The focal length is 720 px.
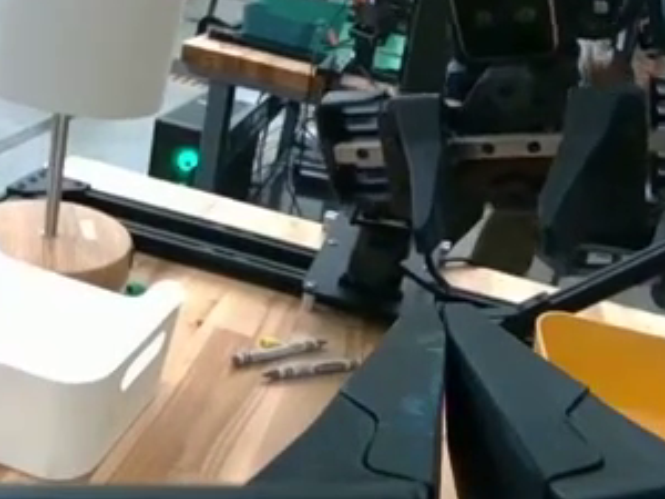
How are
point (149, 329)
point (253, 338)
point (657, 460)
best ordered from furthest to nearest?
point (253, 338) > point (149, 329) > point (657, 460)

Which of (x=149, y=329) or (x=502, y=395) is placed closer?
(x=502, y=395)

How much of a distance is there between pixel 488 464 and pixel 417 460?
19 millimetres

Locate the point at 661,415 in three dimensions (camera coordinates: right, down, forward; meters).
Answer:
(0.291, 0.147, 0.622)

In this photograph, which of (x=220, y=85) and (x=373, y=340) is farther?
(x=220, y=85)

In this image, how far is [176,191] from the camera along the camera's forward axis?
34.10 inches

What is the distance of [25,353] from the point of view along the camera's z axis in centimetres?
54.8

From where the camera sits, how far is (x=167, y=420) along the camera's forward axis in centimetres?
52.1

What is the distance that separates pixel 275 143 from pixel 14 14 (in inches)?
93.50

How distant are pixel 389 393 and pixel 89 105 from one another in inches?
20.54

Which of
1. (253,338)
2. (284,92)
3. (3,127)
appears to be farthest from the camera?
(3,127)

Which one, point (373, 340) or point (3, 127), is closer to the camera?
point (373, 340)

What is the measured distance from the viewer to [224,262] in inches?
28.51

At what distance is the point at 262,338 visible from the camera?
2.086 ft

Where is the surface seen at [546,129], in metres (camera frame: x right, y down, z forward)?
(0.094, -0.053, 0.310)

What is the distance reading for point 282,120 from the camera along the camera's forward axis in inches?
113.54

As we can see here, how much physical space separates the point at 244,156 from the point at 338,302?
5.588 ft

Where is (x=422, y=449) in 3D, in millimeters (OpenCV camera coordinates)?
(8, 17, 63)

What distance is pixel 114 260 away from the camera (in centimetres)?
63.9

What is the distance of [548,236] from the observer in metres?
0.254

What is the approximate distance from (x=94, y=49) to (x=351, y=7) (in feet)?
5.010

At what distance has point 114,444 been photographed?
0.482 m
